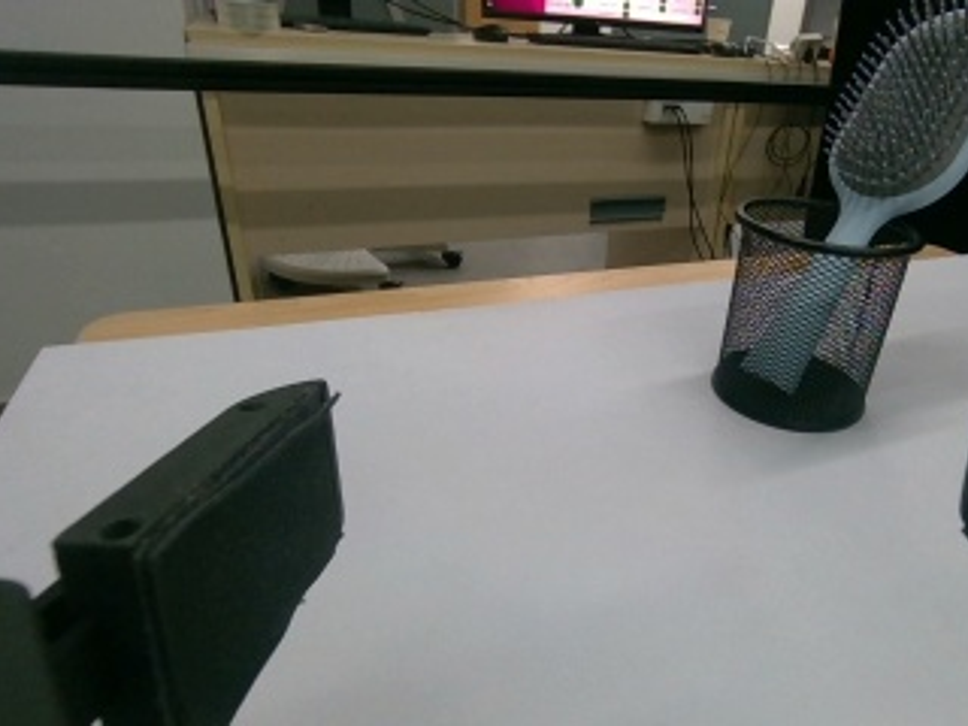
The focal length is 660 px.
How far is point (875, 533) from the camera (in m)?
0.27
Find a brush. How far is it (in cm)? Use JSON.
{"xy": [939, 71], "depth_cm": 32.4}
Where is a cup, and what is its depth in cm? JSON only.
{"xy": [815, 288], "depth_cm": 29.9}
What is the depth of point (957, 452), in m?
0.33
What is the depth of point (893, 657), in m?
0.21
